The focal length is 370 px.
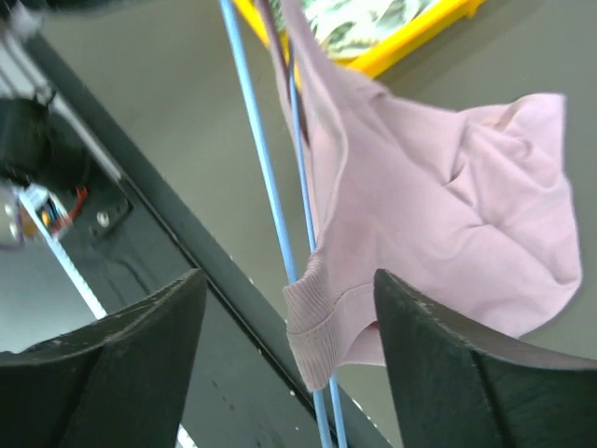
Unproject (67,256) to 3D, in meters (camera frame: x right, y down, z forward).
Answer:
(-0.287, 0.036, 0.451)

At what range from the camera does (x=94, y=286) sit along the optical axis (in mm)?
433

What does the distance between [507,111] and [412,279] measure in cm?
19.7

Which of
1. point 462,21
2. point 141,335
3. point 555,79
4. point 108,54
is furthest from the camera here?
point 108,54

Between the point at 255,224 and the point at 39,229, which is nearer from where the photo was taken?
the point at 255,224

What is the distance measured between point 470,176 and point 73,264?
17.97 inches

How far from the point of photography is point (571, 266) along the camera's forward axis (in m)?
0.325

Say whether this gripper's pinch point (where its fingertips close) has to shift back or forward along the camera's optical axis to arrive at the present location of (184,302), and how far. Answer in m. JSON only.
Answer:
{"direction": "back", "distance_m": 0.031}

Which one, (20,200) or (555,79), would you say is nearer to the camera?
(555,79)

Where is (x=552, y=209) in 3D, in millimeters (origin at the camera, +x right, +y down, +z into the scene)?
(227, -16, 323)

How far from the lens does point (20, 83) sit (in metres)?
0.521

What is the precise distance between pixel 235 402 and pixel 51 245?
1.005ft

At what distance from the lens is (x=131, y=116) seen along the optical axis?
472 mm

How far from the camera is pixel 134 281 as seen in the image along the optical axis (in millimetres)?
423

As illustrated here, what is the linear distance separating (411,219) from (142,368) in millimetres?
279

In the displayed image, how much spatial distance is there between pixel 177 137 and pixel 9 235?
26.3cm

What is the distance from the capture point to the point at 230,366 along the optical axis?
15.17 inches

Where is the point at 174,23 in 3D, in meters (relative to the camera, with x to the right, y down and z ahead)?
(-0.164, -0.271, 0.482)

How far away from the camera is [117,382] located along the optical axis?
0.075 meters

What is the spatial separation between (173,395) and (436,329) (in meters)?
0.078

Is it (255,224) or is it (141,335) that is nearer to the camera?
(141,335)

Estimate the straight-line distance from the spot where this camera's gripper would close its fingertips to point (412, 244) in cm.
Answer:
20.5

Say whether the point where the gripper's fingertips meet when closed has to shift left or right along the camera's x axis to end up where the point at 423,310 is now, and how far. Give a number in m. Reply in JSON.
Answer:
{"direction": "right", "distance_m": 0.038}

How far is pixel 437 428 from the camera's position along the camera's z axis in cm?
8.5

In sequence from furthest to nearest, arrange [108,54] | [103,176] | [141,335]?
[108,54]
[103,176]
[141,335]

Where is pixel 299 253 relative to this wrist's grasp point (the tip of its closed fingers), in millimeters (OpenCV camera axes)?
(5, 8, 244)

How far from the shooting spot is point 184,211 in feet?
1.430
